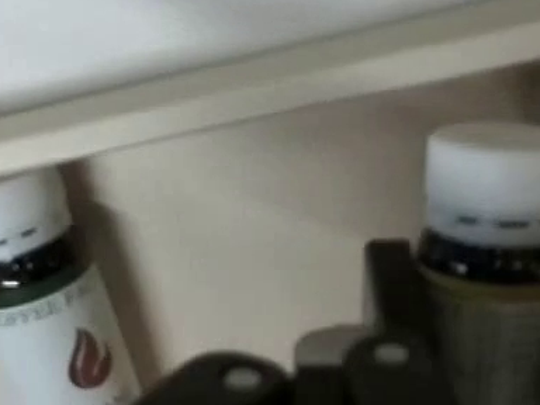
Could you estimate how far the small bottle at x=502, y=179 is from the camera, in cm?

15.0 cm

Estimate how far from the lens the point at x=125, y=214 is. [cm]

20.4 cm

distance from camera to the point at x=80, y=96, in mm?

197 mm

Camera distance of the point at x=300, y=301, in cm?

21.1 cm

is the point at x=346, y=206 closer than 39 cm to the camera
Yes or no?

yes

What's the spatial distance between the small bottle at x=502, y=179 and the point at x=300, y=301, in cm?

7.1 cm

